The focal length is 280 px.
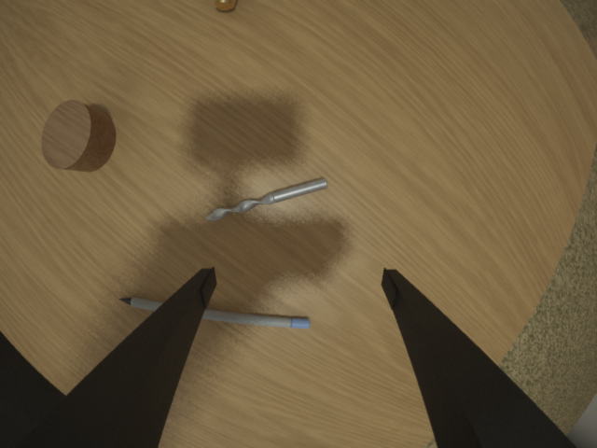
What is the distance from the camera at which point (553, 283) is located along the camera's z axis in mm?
1045

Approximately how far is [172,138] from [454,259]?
23.3 cm

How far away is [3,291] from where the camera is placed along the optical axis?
0.501 ft

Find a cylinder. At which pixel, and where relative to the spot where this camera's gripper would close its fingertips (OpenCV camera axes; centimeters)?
(77,137), offset (-13.3, -7.3, 1.5)

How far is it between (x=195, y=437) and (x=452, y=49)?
0.419m

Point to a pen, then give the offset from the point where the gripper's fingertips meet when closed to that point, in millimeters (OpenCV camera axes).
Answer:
[229, 315], offset (-47, 40, 67)

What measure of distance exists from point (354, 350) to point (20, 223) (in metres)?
0.300

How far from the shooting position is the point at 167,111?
164mm

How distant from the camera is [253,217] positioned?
0.180 m

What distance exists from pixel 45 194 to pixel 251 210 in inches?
6.69

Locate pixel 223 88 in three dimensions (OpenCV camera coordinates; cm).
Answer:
(-5.0, -9.1, 16.8)

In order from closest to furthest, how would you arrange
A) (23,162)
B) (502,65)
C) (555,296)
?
(23,162) < (502,65) < (555,296)

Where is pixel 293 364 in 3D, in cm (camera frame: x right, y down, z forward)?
(-0.4, 10.7, 19.5)

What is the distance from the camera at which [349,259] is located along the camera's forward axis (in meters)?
0.192

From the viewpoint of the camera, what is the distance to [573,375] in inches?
50.21

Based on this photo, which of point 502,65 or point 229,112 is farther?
point 502,65

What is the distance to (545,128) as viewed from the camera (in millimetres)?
211

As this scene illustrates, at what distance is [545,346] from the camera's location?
110.4 centimetres

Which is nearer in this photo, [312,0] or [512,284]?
[312,0]
